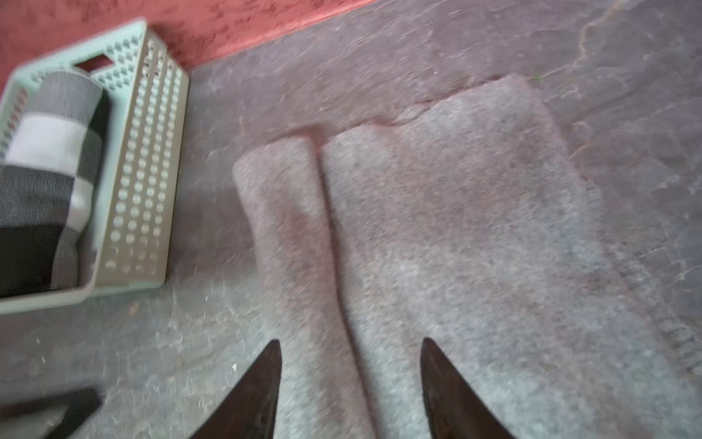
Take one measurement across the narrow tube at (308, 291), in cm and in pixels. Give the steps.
Actual size ≈ 6.2 cm
Endpoints: (266, 300), (337, 286)
Size in the image = √((337 - 266)² + (300 - 286)²) = 72 px
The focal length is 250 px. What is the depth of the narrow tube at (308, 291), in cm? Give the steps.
Distance from the camera = focal length · actual size / size in the image = 250 · 6.2 / 72 = 21.5 cm
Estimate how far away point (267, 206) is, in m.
0.232
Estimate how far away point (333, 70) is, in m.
0.339
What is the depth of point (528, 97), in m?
0.239
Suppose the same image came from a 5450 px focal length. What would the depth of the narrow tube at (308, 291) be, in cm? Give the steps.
Distance from the camera = focal length · actual size / size in the image = 5450 · 6.2 / 72 = 469.3 cm
